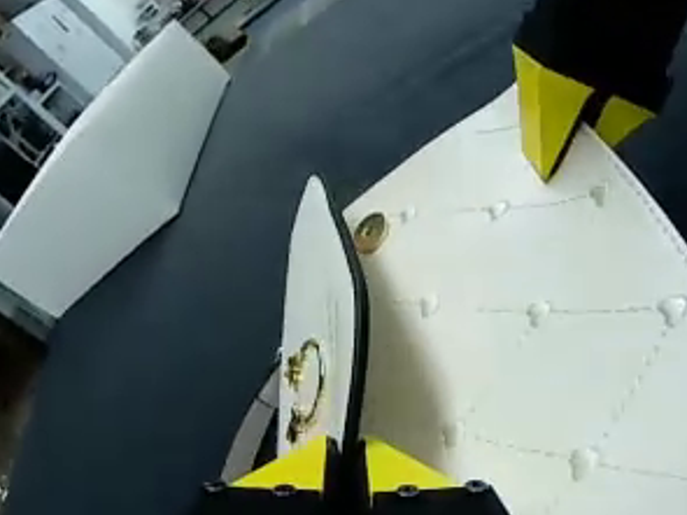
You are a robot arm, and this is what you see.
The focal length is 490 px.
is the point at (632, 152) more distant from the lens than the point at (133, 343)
Nope.
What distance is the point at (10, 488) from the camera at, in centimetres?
43.5 centimeters.
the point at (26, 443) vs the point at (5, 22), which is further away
The point at (5, 22).
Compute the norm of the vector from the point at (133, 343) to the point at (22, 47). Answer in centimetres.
489.8 centimeters.
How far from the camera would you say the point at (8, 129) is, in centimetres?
328.3 centimeters.
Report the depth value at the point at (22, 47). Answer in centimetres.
372.1 centimeters.
